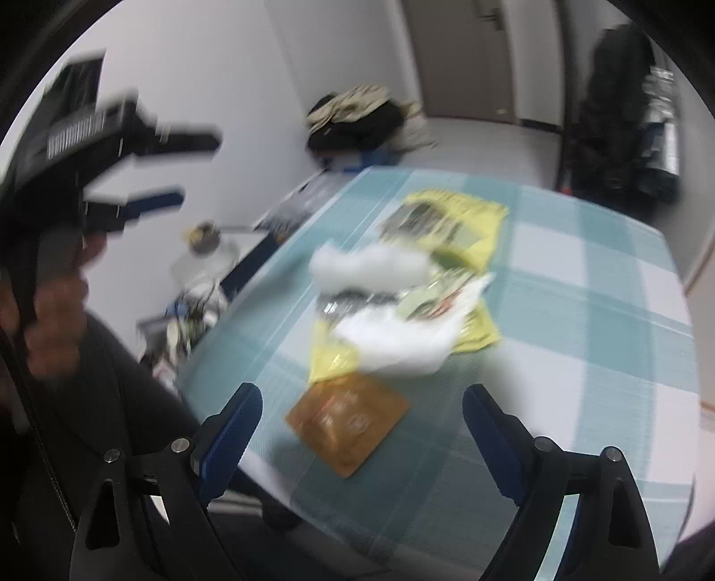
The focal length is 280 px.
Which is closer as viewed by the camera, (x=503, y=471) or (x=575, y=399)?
(x=503, y=471)

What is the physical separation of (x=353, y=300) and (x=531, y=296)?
0.140 meters

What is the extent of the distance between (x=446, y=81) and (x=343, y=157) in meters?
1.472

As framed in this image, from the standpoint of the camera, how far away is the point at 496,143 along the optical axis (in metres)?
1.388

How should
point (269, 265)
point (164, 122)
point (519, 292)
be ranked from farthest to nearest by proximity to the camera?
point (164, 122), point (269, 265), point (519, 292)

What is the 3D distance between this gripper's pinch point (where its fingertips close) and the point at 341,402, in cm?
4.7

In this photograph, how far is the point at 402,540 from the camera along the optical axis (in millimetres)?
109

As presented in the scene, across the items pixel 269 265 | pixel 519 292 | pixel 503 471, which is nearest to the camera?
pixel 503 471

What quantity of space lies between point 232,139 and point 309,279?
0.986 m

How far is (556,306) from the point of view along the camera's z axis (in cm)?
17.3

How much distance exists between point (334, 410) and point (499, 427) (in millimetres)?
111

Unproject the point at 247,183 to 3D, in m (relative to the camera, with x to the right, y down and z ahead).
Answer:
(-0.479, -0.520, 0.978)

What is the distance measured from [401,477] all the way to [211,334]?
8.12 inches

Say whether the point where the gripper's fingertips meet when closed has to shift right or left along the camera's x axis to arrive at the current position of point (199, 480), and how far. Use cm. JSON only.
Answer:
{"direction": "left", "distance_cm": 4.7}

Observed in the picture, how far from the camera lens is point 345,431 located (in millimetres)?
155

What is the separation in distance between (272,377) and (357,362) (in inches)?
2.75

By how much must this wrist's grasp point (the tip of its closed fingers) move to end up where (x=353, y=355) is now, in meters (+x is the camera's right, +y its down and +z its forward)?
(-0.008, -0.008, 0.043)

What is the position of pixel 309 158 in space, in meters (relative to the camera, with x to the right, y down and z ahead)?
(-0.274, -0.766, 1.228)

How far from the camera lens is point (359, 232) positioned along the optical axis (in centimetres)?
27.5

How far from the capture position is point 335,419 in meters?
0.161

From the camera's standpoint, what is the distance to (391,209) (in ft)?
0.957

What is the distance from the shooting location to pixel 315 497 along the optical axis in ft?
0.439

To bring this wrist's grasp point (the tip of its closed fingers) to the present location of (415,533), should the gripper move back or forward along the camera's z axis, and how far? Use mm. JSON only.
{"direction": "back", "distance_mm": 19}

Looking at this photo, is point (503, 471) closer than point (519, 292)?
Yes

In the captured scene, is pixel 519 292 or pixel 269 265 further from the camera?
pixel 269 265

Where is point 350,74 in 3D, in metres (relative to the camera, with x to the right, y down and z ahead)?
(-0.085, -1.436, 1.220)

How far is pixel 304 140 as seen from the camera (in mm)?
1148
